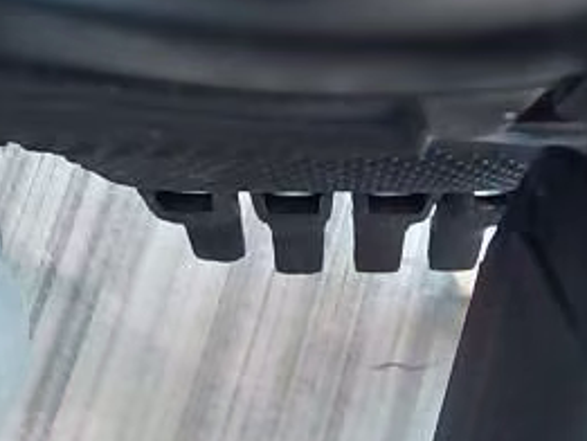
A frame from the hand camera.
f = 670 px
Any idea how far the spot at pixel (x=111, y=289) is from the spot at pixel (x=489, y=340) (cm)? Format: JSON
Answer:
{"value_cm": 57.9}
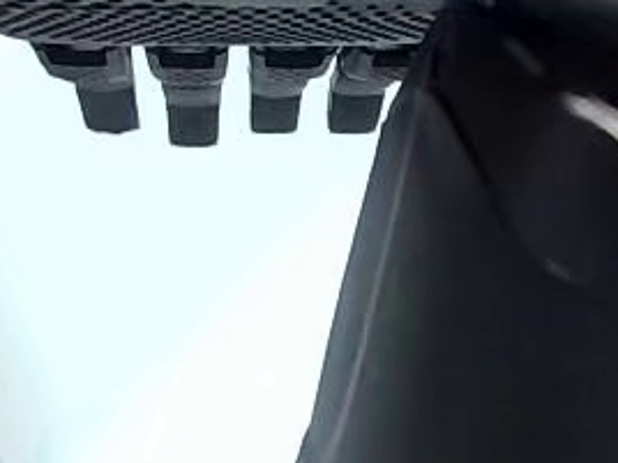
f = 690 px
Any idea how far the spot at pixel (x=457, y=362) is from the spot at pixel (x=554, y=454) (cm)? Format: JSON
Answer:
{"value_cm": 1.1}
